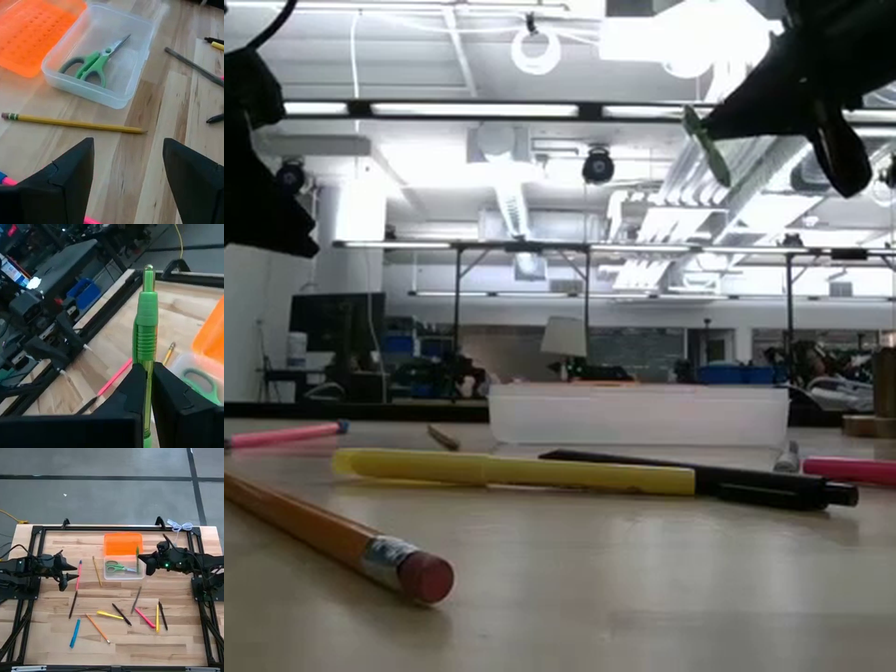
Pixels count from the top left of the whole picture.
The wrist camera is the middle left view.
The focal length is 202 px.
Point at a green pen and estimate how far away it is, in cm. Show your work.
Position in the image: (146, 305)
Edges: (132, 355), (155, 356)
Size in pixels = sqrt((155 - 132)^2 + (356 - 355)^2) = 23 px
True size: about 1.2 cm
Distance from the camera = focal length * true size / size in pixels = 202 * 1.2 / 23 = 10.5 cm
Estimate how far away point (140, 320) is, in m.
0.097
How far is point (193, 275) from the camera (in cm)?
53.7
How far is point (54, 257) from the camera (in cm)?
139.5
